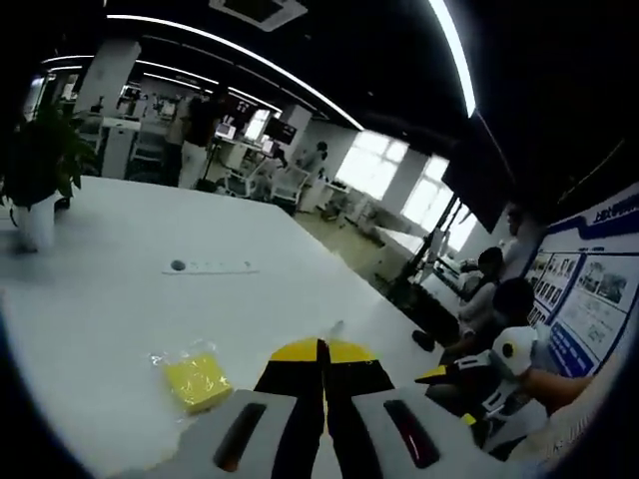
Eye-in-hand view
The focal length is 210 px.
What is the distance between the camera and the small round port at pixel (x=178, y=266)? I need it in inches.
17.5 inches
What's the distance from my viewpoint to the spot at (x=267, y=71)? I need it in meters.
3.800 meters
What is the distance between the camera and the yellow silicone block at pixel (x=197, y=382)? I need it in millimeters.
210 millimeters
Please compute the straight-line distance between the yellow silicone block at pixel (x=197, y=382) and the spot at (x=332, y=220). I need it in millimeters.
4814 millimeters
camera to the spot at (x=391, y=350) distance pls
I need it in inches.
21.2 inches
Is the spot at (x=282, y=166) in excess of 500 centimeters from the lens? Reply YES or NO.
NO
